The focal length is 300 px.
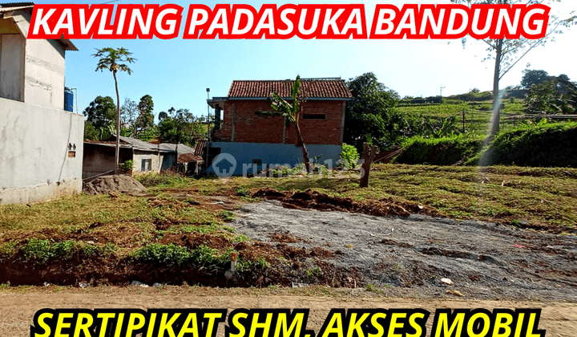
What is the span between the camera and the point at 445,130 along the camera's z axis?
2056cm

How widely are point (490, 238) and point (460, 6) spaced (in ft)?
17.6

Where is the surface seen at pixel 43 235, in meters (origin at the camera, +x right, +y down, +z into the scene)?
(-4.27, 1.17, 5.28)

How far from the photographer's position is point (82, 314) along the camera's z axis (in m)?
3.31

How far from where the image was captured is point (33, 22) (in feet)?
27.8

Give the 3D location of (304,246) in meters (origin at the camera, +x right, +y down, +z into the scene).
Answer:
(0.28, 1.38, 5.33)

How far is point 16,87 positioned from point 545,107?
96.3 ft

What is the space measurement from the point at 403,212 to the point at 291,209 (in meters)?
3.06

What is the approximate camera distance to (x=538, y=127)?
13.8 meters

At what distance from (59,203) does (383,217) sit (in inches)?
350

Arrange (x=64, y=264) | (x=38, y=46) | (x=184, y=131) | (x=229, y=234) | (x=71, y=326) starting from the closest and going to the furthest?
(x=71, y=326)
(x=64, y=264)
(x=229, y=234)
(x=38, y=46)
(x=184, y=131)

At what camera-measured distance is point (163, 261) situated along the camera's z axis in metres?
4.64

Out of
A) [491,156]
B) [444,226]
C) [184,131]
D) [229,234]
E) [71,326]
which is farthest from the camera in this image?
[184,131]

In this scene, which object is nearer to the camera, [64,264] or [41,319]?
[41,319]

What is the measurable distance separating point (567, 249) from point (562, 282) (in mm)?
1723

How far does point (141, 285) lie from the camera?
4.34 metres

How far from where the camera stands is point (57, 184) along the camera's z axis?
956 centimetres

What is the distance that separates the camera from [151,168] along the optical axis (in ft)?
72.1

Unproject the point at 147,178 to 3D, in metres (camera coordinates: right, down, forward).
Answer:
(-8.03, 0.57, 17.17)

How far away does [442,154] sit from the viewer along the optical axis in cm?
1712

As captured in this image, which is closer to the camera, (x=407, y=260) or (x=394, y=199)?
(x=407, y=260)

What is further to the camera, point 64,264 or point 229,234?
point 229,234

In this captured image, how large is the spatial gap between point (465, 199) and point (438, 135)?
41.2 feet
